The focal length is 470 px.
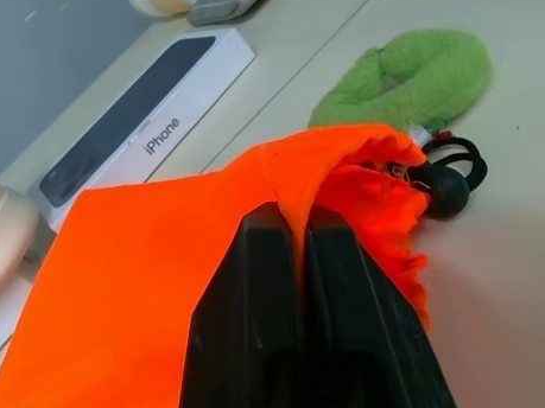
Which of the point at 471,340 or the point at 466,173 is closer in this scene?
the point at 471,340

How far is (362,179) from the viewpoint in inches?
4.61

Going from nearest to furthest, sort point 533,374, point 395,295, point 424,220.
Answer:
point 395,295
point 533,374
point 424,220

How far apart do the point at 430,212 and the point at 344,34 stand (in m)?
0.152

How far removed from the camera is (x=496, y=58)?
0.178 metres

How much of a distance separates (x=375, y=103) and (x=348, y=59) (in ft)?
0.265

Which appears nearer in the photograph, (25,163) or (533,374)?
(533,374)

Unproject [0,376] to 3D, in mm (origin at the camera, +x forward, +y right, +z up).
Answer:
(178, -106, -68)

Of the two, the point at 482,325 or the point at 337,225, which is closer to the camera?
the point at 337,225

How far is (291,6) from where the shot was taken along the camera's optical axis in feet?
1.105

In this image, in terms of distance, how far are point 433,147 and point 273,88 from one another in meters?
0.133

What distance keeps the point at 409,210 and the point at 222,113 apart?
18.7cm

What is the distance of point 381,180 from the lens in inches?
4.82

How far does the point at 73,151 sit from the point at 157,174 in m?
0.094

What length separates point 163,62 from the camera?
350 millimetres

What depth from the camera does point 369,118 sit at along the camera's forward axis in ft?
0.558

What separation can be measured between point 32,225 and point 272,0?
248 mm

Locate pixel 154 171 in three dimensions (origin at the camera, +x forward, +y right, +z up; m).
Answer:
(0.294, -0.075, 0.021)

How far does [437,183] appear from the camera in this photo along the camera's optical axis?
0.455 feet

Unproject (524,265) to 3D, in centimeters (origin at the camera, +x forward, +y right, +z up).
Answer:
(12.5, 6.5, -1.6)

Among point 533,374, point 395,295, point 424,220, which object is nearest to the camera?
point 395,295

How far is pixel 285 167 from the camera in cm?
9.6

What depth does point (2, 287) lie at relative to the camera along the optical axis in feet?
0.832
